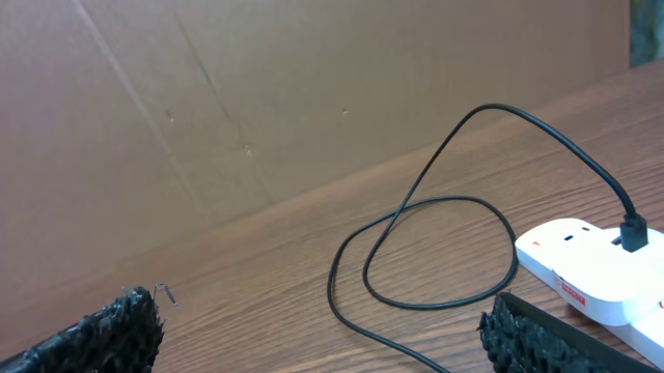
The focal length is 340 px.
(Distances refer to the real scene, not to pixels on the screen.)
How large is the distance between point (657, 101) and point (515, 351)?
56.5cm

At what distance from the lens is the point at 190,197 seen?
2.184ft

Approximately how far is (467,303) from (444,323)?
2.9 centimetres

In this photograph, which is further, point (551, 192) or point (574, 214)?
point (551, 192)

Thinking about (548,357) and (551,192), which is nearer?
(548,357)

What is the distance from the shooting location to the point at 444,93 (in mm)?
579

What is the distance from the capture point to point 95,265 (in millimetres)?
736

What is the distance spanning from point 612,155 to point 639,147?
2.9 centimetres

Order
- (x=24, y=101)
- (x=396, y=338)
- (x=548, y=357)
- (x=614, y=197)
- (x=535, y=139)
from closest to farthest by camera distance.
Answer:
(x=548, y=357)
(x=396, y=338)
(x=614, y=197)
(x=535, y=139)
(x=24, y=101)

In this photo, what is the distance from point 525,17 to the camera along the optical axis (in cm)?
53.0

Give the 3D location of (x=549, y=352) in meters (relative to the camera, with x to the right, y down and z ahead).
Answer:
(0.047, 0.036, 0.071)

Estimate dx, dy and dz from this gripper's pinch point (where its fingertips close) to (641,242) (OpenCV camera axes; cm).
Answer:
(19.9, 0.2, 11.7)

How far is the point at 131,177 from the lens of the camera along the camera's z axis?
25.64 inches

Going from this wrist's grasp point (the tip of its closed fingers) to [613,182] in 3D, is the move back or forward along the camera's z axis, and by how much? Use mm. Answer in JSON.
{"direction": "forward", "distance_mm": 114}

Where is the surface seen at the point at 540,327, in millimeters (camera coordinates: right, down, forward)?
(47, 32, 74)

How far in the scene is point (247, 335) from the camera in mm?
373

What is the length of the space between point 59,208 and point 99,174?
12.8cm

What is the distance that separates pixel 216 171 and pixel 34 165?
0.353 metres

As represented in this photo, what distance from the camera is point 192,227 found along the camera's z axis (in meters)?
0.693

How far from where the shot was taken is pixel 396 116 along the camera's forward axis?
0.596m

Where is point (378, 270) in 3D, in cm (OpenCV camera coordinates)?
(5.6, 9.8, 38.2)

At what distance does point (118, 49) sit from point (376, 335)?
59.5 centimetres

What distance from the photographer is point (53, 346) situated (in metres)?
0.061

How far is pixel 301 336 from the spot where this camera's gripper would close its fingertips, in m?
0.275

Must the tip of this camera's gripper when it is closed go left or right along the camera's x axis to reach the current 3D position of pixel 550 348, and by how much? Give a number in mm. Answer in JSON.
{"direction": "right", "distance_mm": 47}

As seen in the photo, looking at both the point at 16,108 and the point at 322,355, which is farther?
the point at 16,108

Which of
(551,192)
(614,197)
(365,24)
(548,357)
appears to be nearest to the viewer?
(548,357)
